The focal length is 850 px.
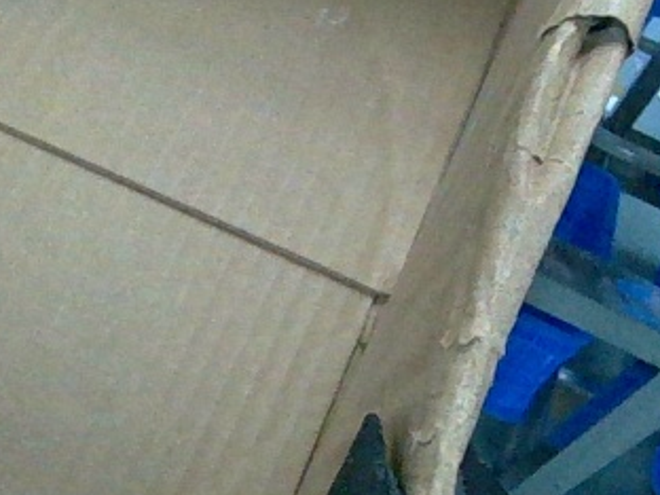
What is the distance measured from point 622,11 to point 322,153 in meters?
0.190

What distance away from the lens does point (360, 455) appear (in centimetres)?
8.3

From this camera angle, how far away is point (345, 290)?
273mm

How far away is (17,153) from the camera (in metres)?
0.273

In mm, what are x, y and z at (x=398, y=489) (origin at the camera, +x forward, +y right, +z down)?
(81, 7, 23)

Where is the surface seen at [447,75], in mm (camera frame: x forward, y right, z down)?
(306, 42, -62)

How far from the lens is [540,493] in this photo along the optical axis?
0.847 m

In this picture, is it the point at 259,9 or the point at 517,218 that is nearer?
the point at 517,218

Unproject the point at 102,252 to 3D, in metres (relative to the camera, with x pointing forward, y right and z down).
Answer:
(0.266, -0.071, 0.002)

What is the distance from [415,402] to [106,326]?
0.611 feet

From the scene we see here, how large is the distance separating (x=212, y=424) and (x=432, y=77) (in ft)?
0.475

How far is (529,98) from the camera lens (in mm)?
99

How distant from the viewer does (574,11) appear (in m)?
0.104

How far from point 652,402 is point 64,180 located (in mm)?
519

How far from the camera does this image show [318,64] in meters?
0.301

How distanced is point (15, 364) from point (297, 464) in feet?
0.291

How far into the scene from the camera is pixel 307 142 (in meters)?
0.289

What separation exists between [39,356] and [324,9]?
0.157 meters

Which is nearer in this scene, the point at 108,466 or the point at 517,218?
the point at 517,218

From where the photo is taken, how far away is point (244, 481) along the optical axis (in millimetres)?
248
